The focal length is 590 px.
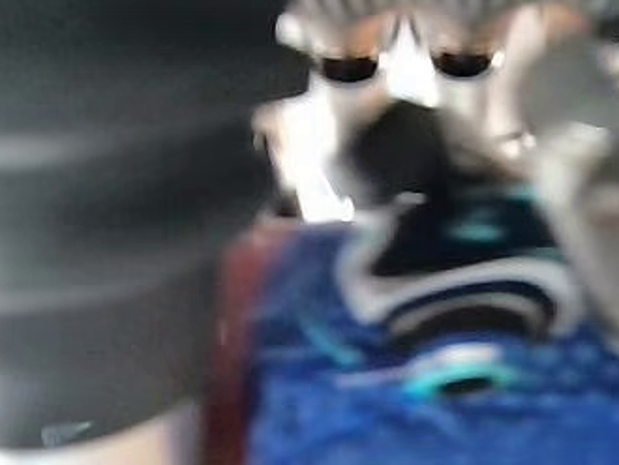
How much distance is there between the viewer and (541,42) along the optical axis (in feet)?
0.271

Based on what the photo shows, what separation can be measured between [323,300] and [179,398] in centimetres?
2.5

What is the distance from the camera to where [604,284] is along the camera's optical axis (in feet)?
0.222

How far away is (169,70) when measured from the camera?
0.180ft

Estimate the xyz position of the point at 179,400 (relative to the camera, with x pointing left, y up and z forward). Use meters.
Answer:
(0.015, -0.020, 0.069)

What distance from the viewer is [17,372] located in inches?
2.47

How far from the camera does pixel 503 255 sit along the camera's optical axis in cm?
7.7

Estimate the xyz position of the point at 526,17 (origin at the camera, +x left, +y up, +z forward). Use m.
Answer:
(-0.029, 0.028, 0.082)

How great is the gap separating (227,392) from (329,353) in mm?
16

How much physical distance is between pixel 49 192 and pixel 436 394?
5.0cm

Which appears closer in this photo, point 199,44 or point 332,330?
point 199,44

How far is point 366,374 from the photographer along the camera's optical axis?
79mm

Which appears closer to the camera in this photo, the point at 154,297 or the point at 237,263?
the point at 154,297

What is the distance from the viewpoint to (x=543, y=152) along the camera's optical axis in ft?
0.241

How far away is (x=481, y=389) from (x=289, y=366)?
2.7 centimetres

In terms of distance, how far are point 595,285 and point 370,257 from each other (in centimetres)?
3.1

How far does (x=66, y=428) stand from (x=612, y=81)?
7.7cm

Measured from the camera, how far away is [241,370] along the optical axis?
0.084 meters

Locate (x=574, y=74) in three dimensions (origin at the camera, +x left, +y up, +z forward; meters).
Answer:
(-0.034, 0.020, 0.077)

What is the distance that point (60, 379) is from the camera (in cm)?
6.3

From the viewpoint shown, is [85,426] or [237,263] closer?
[85,426]
